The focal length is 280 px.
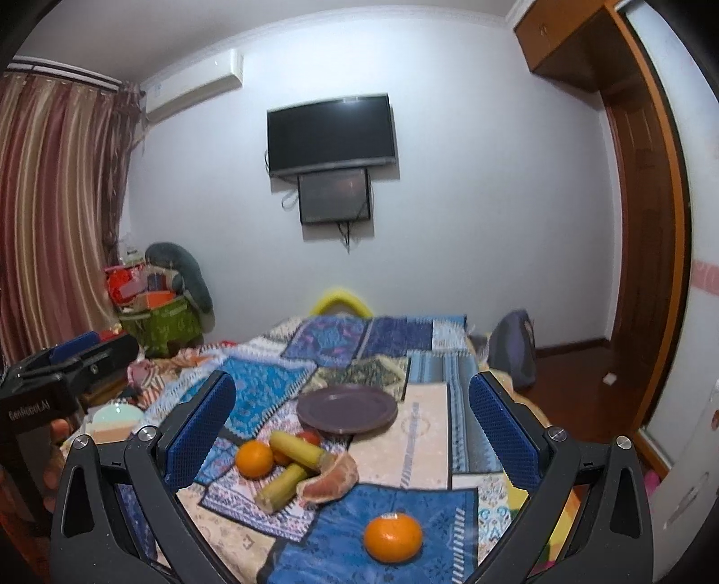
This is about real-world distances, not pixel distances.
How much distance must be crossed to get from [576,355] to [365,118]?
2.15 meters

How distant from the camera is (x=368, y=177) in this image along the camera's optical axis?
4.777 feet

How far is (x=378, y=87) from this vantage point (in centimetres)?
130.5

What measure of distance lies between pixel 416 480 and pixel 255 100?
6.538 feet

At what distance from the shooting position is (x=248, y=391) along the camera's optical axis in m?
0.56

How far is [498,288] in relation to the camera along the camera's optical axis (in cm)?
152.8

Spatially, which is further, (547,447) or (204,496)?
(204,496)

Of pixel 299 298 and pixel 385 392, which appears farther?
pixel 299 298

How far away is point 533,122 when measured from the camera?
1.23 metres

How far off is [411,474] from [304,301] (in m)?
1.40

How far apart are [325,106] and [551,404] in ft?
6.82

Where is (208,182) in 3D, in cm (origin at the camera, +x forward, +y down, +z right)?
(154.7, -75.9, -93.9)

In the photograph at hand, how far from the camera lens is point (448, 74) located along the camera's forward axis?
1.23 metres

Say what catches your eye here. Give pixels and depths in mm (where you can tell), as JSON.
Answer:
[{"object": "backpack", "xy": [512, 346], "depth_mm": 1343}, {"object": "pomelo wedge", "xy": [330, 480], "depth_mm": 310}, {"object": "empty dark purple plate", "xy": [347, 409], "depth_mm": 513}, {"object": "small red fruit", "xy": [309, 437]}]

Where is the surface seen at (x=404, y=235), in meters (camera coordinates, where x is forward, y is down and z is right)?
(1.518, -0.349, 0.299)

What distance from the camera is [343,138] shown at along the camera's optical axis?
4.426 ft

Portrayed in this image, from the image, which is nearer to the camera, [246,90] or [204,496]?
[204,496]

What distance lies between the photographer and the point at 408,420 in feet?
1.53
